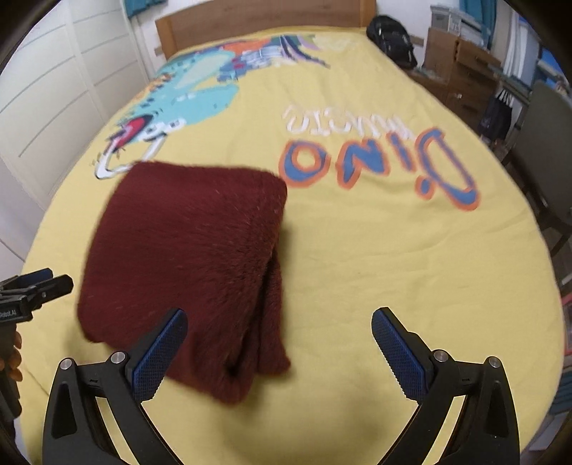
(1) At what distance from the camera does the surface at column 457, row 321 appear?
Solution: 181 millimetres
(2) What's the distance from my viewpoint to the surface at column 376, row 65?
Solution: 682 millimetres
(3) Would you say the surface at column 378, row 327 is behind the surface at column 445, row 103, depth-wise, from the camera's view?
Solution: Nope
(4) How far from the camera would you say the surface at column 189, row 167 is?
Solution: 234 millimetres
(5) What distance is the surface at column 429, row 222 from the camera at?
Solution: 245 millimetres
(6) distance from camera to the surface at column 460, row 279?
Solution: 203 millimetres
(7) What's the distance between the surface at column 445, row 103 and the surface at column 460, row 279?
Solution: 1603 millimetres
